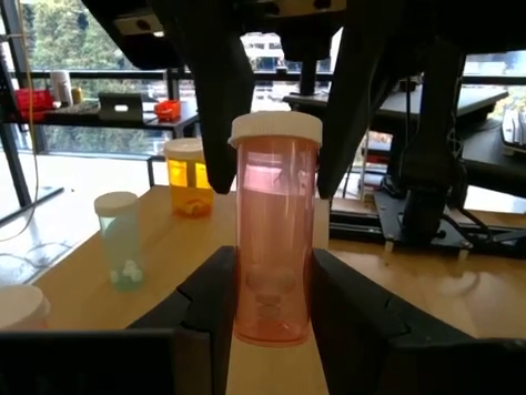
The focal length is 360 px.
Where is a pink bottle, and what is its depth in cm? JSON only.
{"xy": [275, 140], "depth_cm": 10.4}
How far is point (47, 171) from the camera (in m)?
3.47
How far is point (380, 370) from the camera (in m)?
0.06
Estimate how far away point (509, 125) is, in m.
0.87
